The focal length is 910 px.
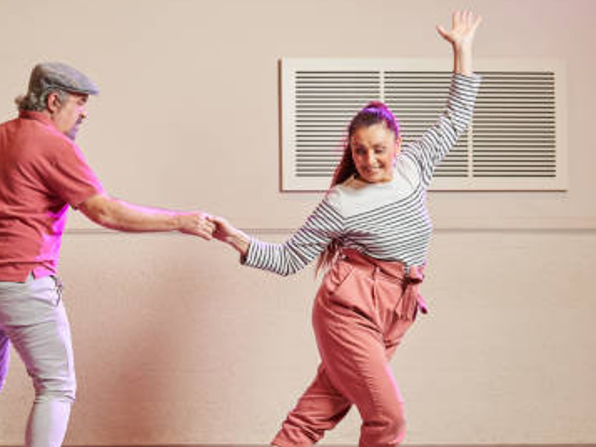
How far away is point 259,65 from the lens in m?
3.83

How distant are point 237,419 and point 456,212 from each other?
127cm

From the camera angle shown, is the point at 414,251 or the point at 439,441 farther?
the point at 439,441

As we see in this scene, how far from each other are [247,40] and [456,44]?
1246mm

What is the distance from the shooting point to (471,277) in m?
3.88

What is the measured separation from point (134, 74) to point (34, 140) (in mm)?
1244

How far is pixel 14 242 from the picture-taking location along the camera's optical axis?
2.58 metres

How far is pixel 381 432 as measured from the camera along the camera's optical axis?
262 cm

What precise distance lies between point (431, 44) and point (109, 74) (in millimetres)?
1370

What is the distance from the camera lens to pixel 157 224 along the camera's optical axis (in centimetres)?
267

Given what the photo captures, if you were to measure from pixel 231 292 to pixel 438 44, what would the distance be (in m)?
1.38

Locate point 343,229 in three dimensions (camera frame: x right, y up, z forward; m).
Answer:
(0.13, -0.02, 2.62)

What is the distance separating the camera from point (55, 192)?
2.64 metres

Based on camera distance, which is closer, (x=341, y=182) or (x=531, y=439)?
(x=341, y=182)

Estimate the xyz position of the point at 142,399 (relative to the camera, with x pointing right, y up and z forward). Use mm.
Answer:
(-644, -731, 3719)

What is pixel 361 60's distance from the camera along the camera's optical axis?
152 inches

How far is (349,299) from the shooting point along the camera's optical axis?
2.60 meters

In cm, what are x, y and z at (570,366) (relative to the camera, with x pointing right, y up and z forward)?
(115, -61, 390)

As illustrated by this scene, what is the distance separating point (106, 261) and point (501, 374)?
1.73m

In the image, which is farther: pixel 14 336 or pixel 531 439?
pixel 531 439

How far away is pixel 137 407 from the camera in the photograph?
3.72m
